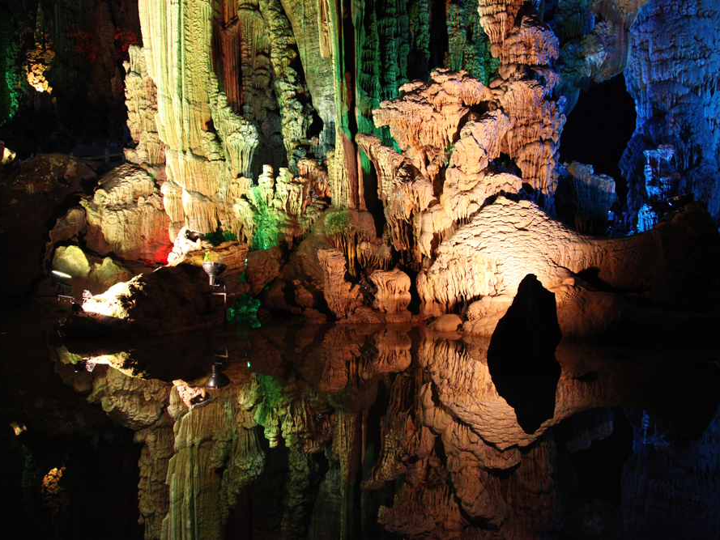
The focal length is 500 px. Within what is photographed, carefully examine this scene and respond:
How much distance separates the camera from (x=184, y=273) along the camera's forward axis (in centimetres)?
747

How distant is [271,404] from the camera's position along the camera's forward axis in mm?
3347

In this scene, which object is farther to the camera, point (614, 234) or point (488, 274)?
point (614, 234)

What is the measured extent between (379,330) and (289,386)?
3.07 metres

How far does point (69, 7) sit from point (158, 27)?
833 centimetres

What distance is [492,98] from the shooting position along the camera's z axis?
24.9 feet

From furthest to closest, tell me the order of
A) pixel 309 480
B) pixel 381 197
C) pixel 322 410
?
pixel 381 197
pixel 322 410
pixel 309 480

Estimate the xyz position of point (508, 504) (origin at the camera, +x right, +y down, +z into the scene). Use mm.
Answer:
(590, 935, 1998)

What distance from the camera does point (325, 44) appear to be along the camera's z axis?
31.6 ft

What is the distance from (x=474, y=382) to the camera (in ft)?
12.4

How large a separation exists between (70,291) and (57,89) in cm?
884

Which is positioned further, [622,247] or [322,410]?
[622,247]

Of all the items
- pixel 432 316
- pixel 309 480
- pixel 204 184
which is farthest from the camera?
pixel 204 184

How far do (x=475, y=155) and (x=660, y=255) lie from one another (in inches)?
103

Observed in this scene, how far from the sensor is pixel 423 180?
747 centimetres

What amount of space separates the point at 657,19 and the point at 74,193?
1355 cm

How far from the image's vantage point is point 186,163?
10.3 m

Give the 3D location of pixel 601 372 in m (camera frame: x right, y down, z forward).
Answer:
(1.94, 0.82, 4.04)

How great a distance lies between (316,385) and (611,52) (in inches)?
365

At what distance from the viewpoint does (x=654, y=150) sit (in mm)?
10991

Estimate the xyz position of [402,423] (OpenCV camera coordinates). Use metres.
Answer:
(0.25, 0.89, 2.90)

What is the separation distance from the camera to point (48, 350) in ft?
18.0

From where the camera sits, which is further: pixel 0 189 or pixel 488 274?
pixel 0 189
